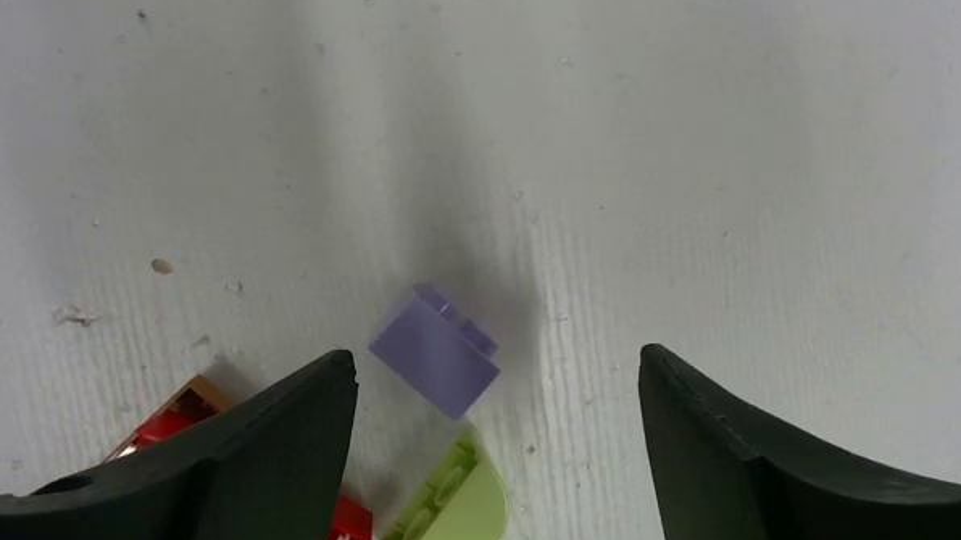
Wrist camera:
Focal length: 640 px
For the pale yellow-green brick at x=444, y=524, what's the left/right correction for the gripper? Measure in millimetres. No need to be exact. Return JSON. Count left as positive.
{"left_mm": 16}
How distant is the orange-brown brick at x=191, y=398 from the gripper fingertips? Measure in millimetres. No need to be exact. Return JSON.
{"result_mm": 93}
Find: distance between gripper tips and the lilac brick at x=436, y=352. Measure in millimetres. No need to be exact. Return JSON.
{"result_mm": 28}
